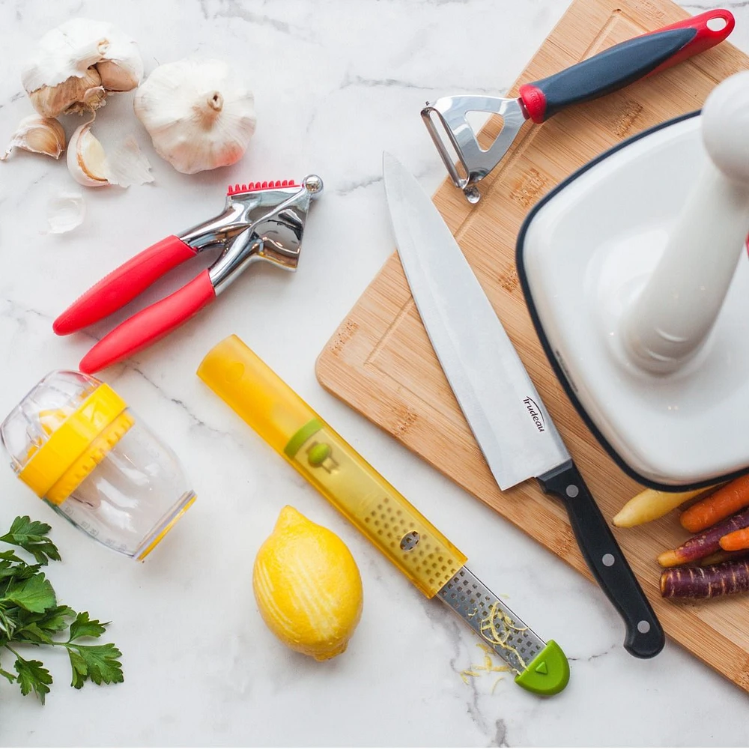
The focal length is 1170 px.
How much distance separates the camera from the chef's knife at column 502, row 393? About 674 mm from the camera.
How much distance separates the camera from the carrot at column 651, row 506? About 659 mm from the camera.
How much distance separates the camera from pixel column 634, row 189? About 571 mm from the camera.
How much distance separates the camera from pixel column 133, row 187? About 705 mm from the camera.
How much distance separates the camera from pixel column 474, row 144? About 670 mm from the camera.
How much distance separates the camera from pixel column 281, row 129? About 711 mm from the camera.
